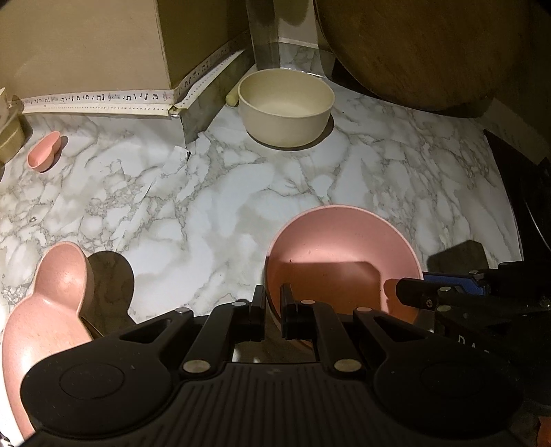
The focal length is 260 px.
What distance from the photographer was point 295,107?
0.328 m

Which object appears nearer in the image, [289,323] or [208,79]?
[289,323]

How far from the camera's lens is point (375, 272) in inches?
7.86

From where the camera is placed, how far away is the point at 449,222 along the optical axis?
0.870ft

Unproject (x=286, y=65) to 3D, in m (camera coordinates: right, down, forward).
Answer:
(0.023, -0.291, 0.392)

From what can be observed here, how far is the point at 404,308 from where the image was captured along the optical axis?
0.169m

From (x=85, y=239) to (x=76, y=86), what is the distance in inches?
8.62

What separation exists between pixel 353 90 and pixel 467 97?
22.6 cm

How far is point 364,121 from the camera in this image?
33.9 cm

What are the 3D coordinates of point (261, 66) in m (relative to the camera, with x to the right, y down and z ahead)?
(-0.017, -0.241, 0.327)

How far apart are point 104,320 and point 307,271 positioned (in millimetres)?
189

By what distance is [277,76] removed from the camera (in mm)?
295

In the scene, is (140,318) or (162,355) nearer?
(162,355)

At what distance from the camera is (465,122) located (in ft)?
1.289

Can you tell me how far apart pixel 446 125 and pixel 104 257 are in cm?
55.9

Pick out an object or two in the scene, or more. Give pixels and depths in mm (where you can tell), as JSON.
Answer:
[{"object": "bench", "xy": [214, 192], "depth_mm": 261}, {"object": "pink bowl", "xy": [344, 261], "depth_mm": 208}, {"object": "cream bowl", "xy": [285, 106], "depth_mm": 330}, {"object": "heart-shaped pink dish", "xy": [51, 303]}]

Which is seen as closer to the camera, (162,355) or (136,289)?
(162,355)

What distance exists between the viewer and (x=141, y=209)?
0.245m
